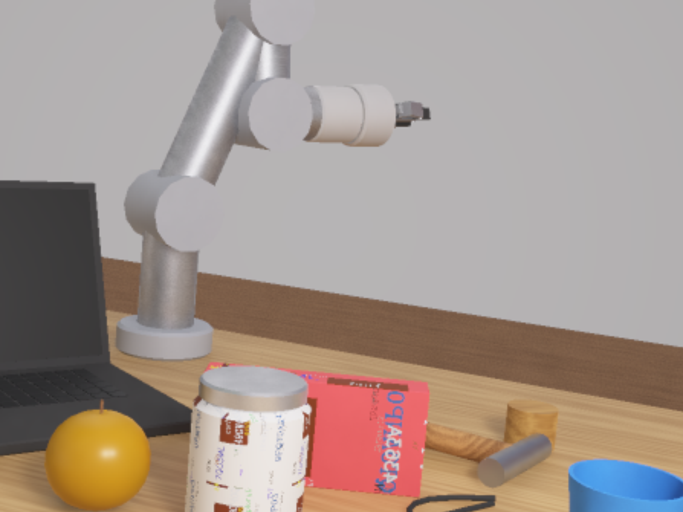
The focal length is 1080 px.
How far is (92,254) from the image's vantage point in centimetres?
125.6

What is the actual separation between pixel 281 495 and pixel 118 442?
0.432ft

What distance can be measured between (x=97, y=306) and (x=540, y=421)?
517mm

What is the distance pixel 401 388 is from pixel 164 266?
0.49 meters

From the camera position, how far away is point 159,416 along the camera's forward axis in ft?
3.47

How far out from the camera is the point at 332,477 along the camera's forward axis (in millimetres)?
935

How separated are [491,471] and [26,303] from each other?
0.55 metres

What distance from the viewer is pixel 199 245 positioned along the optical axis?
1322 mm

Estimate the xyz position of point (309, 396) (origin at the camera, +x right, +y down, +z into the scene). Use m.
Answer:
(-0.027, 0.119, 0.926)

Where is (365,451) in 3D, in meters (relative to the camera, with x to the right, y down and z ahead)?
(0.021, 0.167, 0.931)

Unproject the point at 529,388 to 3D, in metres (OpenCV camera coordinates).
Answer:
(0.232, 0.164, 1.347)

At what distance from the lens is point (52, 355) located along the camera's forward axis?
1205mm

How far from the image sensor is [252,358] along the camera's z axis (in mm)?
1375

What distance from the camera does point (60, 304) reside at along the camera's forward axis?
4.006 ft

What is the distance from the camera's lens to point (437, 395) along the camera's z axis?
1279 mm

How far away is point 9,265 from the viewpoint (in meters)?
1.19
